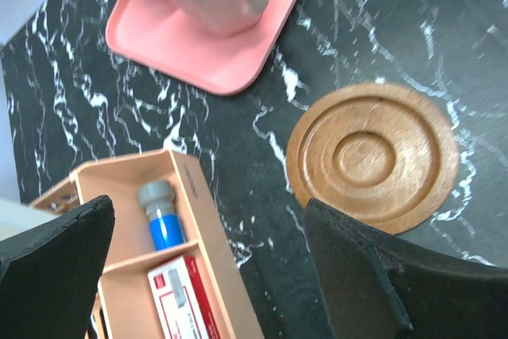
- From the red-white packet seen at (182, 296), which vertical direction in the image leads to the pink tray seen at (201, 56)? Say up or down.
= up
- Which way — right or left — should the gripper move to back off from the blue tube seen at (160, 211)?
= right
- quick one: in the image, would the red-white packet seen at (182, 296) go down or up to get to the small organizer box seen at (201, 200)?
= up
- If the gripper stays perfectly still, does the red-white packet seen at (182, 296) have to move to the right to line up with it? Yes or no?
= Yes
